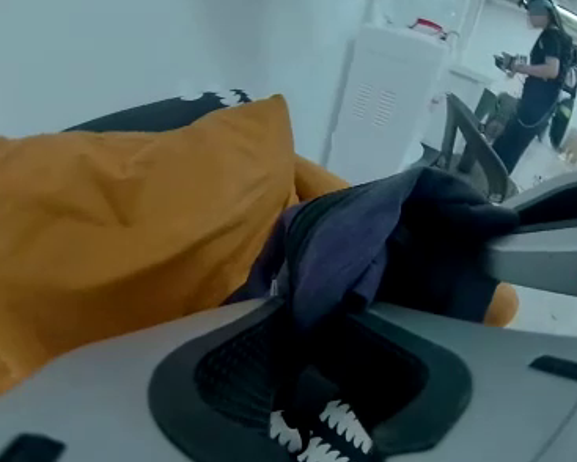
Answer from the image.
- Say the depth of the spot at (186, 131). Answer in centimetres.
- ~27.9 centimetres
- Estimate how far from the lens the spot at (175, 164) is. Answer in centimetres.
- ~25.1 centimetres
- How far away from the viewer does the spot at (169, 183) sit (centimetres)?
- ~24.3 centimetres
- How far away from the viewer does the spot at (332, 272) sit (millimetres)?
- ~100 millimetres
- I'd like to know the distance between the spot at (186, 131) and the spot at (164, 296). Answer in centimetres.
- ~20.4 centimetres
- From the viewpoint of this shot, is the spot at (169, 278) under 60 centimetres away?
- yes
